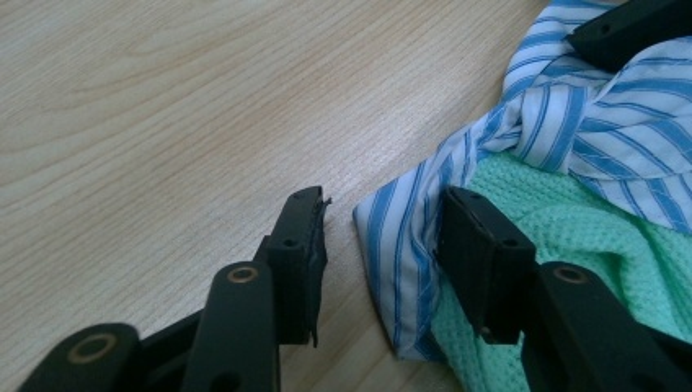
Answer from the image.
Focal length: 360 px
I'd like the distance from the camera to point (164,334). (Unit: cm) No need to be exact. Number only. 6
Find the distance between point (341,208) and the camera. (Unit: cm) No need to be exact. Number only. 12
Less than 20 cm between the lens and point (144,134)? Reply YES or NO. YES
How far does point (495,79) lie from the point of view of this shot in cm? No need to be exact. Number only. 13
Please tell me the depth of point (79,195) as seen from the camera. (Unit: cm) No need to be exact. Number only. 11
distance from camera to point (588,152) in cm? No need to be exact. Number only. 10
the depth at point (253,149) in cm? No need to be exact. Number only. 12
